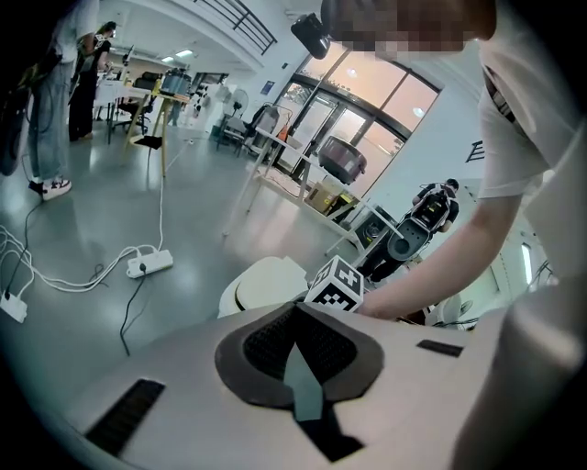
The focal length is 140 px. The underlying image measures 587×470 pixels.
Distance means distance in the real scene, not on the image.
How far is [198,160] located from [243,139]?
52.83 inches

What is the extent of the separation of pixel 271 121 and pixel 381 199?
3.31 meters

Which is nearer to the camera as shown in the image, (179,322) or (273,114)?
(179,322)

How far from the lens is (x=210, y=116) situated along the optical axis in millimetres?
3082

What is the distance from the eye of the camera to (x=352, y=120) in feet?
8.70

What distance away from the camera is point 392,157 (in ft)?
8.59

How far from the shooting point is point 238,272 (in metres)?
0.81

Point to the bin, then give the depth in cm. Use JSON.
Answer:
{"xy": [264, 281], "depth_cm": 38.9}

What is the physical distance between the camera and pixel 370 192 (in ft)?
9.31

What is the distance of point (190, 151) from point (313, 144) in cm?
274.6

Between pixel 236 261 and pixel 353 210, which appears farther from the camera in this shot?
pixel 353 210

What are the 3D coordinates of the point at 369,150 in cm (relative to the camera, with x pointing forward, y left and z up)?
(277.1, -176.4, 199.3)

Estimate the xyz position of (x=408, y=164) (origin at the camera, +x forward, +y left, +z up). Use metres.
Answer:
(2.288, -2.428, 1.479)

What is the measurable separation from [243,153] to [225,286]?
11.983 ft

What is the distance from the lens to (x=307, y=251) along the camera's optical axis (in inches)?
57.34

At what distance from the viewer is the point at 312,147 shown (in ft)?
10.47

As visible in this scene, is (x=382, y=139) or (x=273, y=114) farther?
(x=273, y=114)

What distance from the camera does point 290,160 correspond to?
3502mm
